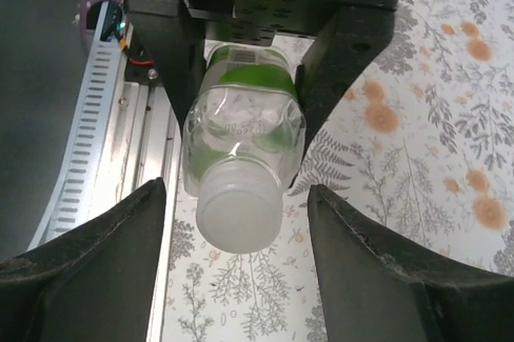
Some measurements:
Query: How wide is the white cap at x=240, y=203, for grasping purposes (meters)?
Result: 0.031 m
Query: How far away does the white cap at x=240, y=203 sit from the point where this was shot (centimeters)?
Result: 14.8 cm
